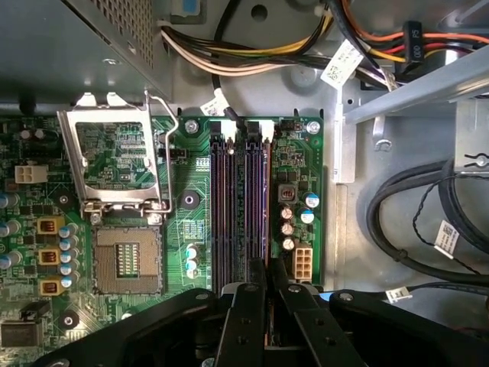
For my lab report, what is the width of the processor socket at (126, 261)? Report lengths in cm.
4.1 cm
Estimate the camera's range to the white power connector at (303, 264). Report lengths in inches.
6.9 in
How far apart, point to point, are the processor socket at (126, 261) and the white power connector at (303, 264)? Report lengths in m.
0.106 m
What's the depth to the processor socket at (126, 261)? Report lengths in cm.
18.2 cm
